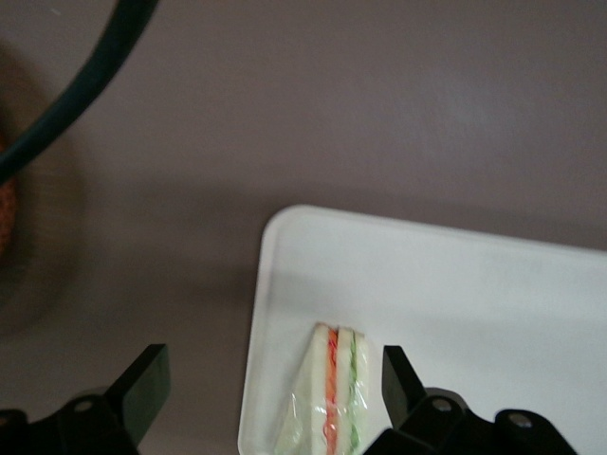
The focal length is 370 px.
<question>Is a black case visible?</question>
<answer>no</answer>
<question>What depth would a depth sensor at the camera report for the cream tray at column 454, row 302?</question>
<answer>31.7 centimetres</answer>
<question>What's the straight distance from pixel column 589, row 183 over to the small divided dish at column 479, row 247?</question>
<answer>I can't see the small divided dish here.</answer>
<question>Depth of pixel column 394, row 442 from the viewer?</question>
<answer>8.4 centimetres</answer>
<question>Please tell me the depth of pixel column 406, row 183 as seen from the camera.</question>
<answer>30.0 centimetres</answer>
